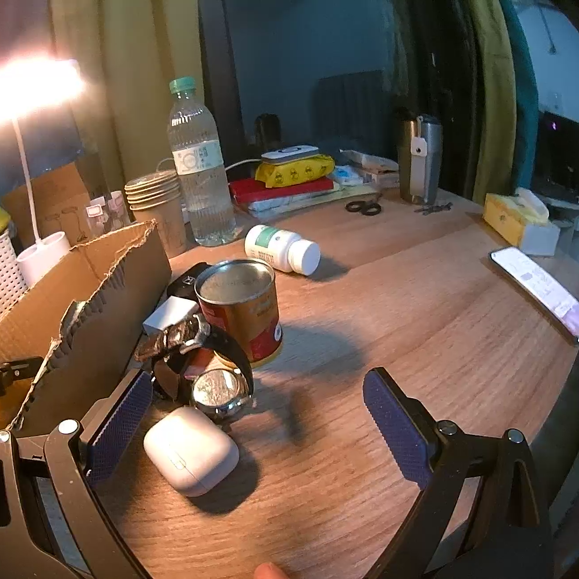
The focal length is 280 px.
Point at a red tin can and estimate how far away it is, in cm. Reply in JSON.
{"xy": [242, 312], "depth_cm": 16.5}
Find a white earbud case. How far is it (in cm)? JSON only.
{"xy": [191, 450], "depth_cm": 12.3}
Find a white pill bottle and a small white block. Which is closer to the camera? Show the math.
White pill bottle: at (282, 249), depth ≈ 26.6 cm
Small white block: at (168, 314), depth ≈ 22.5 cm
Depths: 22.5 < 26.6
Closer: small white block
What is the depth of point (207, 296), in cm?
17.3
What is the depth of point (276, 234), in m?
0.275
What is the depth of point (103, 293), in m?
0.175
